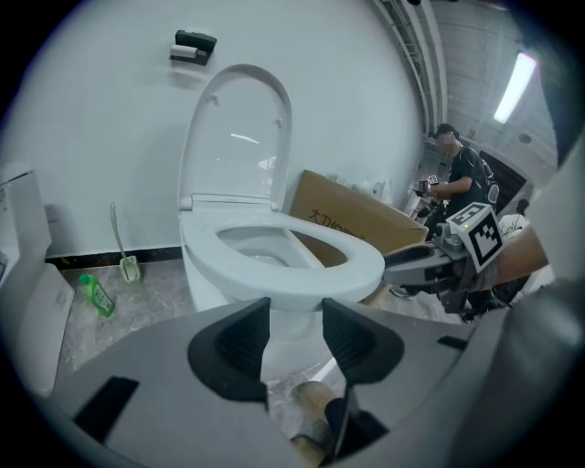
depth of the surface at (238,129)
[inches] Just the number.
15.4

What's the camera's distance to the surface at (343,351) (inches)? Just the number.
2.5

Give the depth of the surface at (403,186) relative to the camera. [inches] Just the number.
109.1

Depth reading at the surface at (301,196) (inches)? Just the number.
36.7

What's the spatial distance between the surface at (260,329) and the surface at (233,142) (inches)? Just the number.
20.8

